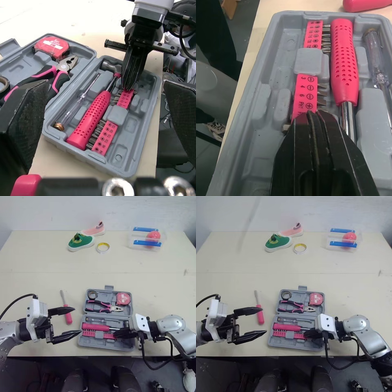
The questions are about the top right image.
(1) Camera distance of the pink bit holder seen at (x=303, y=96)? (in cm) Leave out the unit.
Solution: 11.4
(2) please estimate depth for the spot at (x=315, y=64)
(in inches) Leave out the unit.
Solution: 5.0
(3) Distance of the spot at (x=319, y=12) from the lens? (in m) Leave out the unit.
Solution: 0.165
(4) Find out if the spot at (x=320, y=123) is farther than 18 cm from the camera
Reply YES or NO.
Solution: NO.
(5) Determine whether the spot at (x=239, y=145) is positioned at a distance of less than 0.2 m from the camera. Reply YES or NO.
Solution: YES.
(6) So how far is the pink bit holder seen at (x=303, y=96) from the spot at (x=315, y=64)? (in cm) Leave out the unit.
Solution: 3.0
